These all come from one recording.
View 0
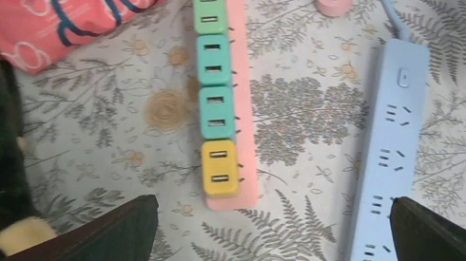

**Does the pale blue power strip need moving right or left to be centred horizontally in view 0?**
Left

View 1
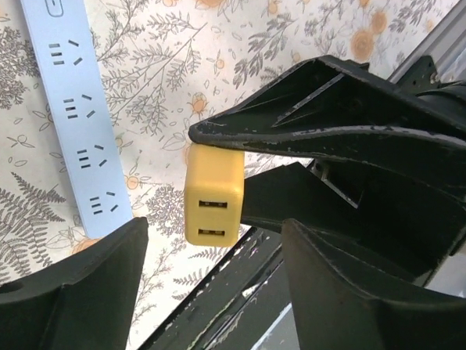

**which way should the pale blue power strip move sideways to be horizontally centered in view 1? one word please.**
Right

